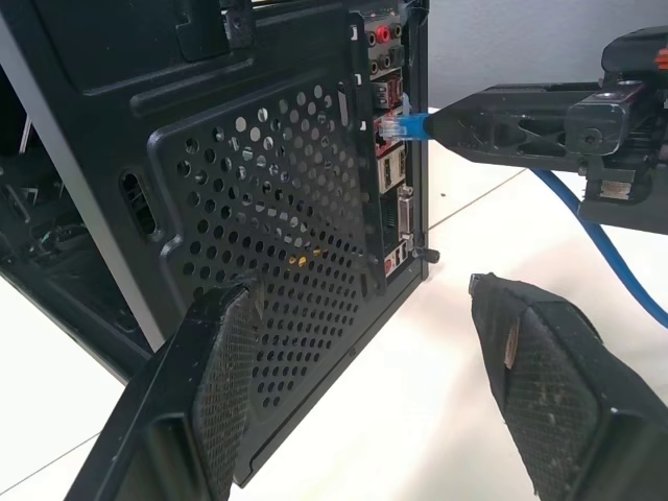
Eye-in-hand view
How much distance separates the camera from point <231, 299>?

8.9 centimetres

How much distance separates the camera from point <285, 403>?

20.1 centimetres

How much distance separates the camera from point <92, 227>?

12.0 centimetres

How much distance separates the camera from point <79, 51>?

9.9 centimetres

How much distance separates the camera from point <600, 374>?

6.0 centimetres

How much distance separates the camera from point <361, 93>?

18.6 centimetres

